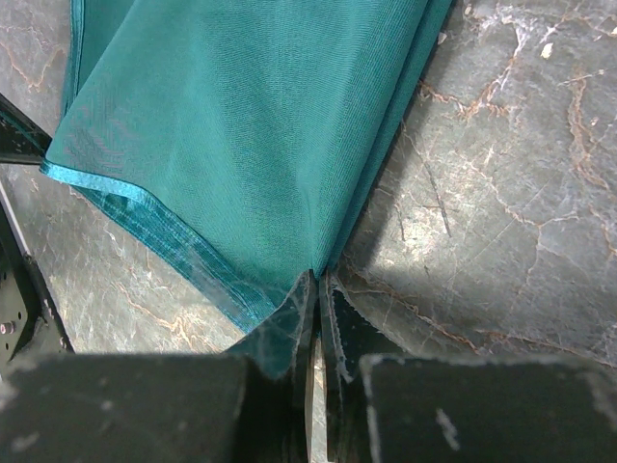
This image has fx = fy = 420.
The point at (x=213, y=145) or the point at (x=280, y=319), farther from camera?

point at (x=213, y=145)

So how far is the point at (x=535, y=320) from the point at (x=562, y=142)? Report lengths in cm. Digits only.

5.0

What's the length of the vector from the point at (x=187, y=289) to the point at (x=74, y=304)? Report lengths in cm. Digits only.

12.8

